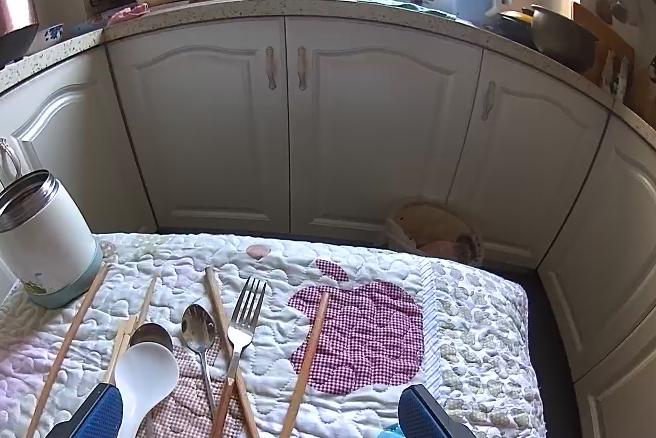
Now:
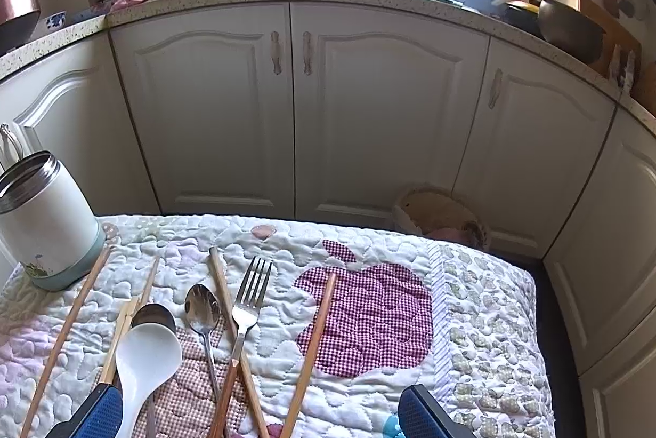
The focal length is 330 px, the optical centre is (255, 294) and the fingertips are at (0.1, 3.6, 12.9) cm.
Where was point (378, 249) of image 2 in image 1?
[370, 268]
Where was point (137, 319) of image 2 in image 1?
[135, 338]
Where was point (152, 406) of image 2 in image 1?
[150, 422]
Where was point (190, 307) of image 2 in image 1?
[187, 326]
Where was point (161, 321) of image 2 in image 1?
[159, 341]
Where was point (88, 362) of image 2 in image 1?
[87, 379]
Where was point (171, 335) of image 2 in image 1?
[168, 353]
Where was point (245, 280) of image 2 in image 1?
[240, 299]
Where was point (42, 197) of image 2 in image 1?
[41, 215]
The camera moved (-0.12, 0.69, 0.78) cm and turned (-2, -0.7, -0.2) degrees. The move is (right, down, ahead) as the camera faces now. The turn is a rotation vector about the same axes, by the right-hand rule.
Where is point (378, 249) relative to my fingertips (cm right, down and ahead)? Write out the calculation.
Match in image 1: (370, 268)
Lens distortion: small
Corrected for the turn = (370, 268) rotated by (2, 0.7, 0.2) degrees = (375, 257)
Parallax in y = 257 − 249 = 8 px, too small to triangulate
Depth ≈ 30.3 cm
Right of the camera ≈ 12.0 cm
Down from the camera ≈ -4.3 cm
Offset = (right, down, depth) − fingertips = (12.0, -4.3, 30.3) − (0.1, 3.6, 12.9) = (11.9, -7.9, 17.4) cm
Is that point where the fingertips would close? no
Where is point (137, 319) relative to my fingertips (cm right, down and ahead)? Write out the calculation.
Match in image 1: (135, 338)
Lens distortion: small
Corrected for the turn = (135, 338) rotated by (2, 0.7, 0.2) degrees = (140, 326)
Parallax in y = 326 − 319 = 7 px, too small to triangulate
Depth ≈ 26.7 cm
Right of the camera ≈ -10.0 cm
Down from the camera ≈ 2.2 cm
Offset = (right, down, depth) − fingertips = (-10.0, 2.2, 26.7) − (0.1, 3.6, 12.9) = (-10.1, -1.4, 13.8) cm
Is that point where the fingertips would close? no
